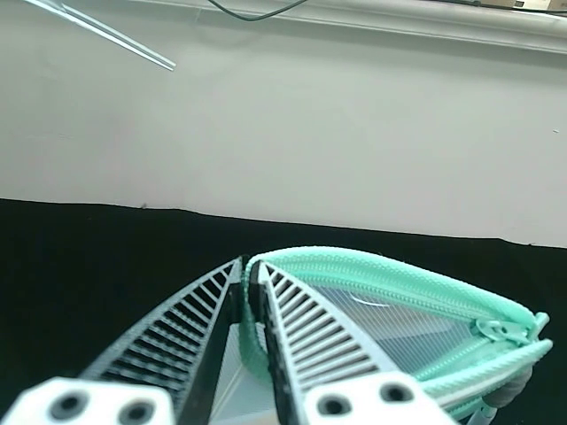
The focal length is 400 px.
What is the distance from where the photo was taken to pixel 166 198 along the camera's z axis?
0.618 metres
